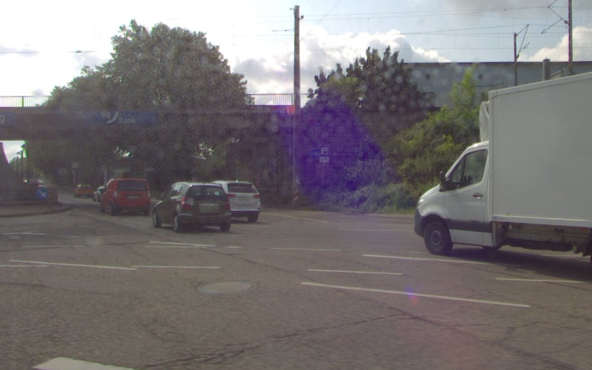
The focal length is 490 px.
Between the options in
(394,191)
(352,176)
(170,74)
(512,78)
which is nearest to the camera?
(394,191)

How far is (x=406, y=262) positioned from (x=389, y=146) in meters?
21.0

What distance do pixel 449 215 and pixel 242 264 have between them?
4117 mm

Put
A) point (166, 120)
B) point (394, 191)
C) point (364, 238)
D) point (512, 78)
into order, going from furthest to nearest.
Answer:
point (512, 78)
point (166, 120)
point (394, 191)
point (364, 238)

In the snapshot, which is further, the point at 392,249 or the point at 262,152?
the point at 262,152

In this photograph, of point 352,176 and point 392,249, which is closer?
point 392,249

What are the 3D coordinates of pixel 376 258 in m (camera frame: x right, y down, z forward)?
(1.71, 1.50, 10.40)

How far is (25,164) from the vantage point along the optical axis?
72.0 metres

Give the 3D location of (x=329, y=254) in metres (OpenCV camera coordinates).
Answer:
(0.76, 1.49, 11.07)

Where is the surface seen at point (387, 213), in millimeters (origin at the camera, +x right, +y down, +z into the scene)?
(4669, 1406, 24819)

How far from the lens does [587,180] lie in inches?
276

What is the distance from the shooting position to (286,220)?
24590 millimetres

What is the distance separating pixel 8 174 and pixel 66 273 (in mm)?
34008

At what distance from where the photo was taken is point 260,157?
1446 inches

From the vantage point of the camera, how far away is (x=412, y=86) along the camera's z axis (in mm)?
58892

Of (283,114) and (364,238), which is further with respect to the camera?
(283,114)

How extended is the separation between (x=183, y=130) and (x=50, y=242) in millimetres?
21733

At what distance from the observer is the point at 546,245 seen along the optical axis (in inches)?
325

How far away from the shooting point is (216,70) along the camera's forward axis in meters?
69.7

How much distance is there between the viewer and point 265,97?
34.3 metres

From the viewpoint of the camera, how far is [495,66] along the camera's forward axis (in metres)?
57.5

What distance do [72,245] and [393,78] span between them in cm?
4209

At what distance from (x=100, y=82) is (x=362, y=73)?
122 feet
